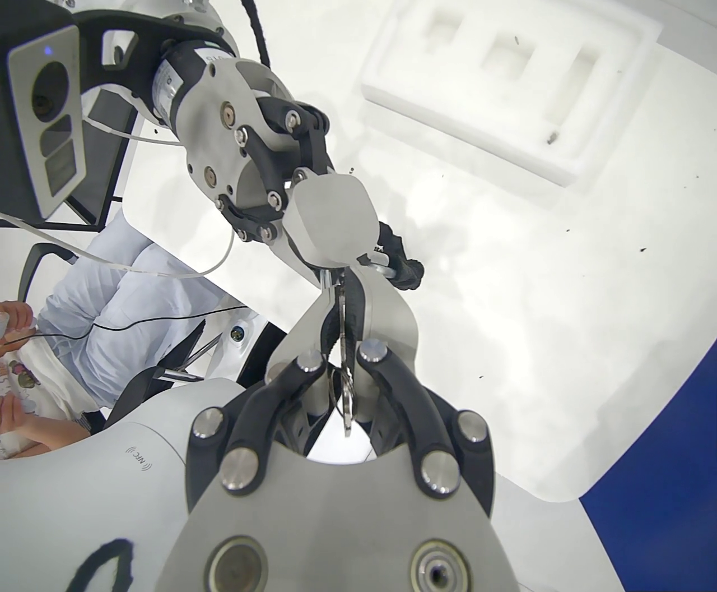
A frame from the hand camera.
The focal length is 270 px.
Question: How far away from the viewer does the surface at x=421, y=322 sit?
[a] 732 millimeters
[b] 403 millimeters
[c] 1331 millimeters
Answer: [b]

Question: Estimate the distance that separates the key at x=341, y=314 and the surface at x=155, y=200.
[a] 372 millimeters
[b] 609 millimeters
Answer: [b]

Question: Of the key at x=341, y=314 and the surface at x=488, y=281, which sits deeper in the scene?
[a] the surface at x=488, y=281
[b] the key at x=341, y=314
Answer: [a]

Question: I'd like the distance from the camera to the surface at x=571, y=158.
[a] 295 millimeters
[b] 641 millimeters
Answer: [a]

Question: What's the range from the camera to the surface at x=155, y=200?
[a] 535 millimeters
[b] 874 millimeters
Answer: [a]

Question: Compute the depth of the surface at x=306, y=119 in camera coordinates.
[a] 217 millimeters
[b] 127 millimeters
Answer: [b]

